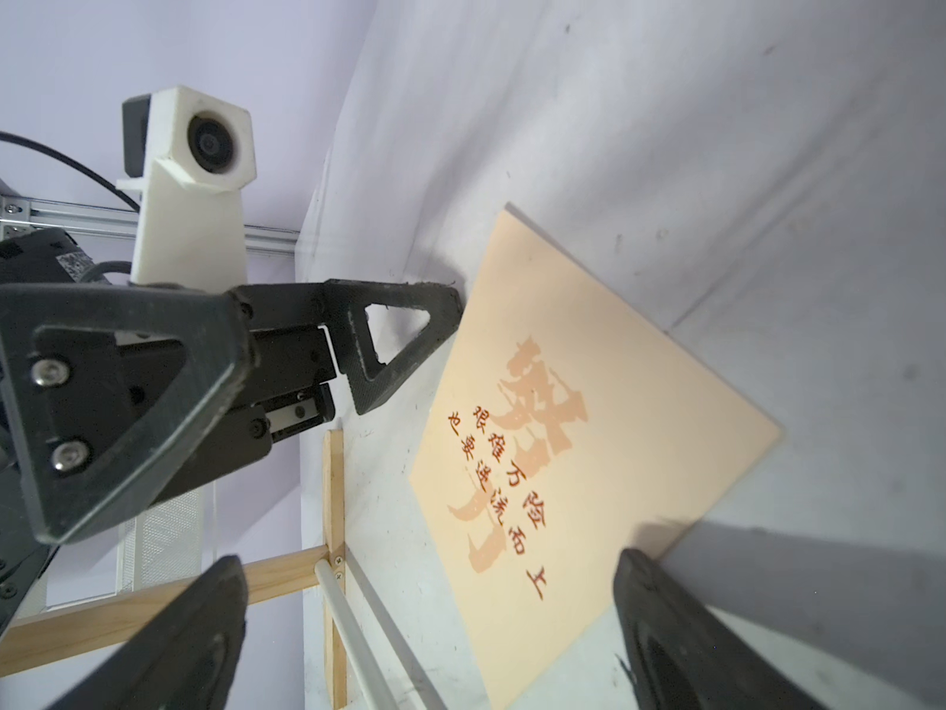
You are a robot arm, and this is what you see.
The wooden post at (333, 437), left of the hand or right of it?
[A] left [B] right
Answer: [A]
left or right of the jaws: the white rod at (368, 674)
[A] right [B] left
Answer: [B]
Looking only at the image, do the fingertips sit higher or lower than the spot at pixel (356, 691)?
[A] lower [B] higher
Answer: [B]
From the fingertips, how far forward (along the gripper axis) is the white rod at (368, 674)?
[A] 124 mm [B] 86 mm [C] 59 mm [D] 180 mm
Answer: [C]
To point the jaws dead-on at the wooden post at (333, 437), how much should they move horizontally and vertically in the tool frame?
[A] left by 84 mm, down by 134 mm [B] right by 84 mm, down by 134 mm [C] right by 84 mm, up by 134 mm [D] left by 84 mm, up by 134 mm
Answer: [A]
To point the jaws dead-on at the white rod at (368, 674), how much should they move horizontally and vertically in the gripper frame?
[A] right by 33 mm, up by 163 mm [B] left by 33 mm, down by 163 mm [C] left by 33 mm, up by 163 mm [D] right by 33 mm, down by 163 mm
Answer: [B]
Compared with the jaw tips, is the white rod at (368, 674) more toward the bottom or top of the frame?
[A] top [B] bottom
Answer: [B]
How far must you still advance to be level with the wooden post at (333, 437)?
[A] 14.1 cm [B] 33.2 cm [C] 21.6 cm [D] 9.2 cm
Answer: [C]
